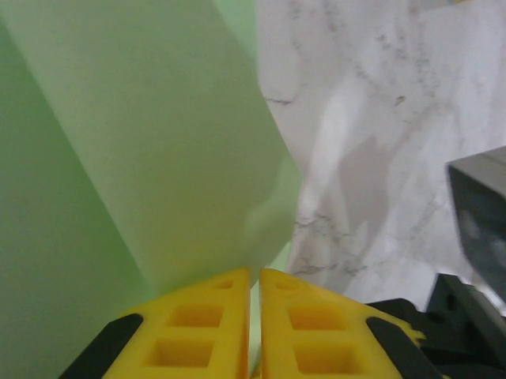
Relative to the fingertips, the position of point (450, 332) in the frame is lower.
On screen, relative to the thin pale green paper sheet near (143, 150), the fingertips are lower.
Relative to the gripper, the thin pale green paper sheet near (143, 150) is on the left.
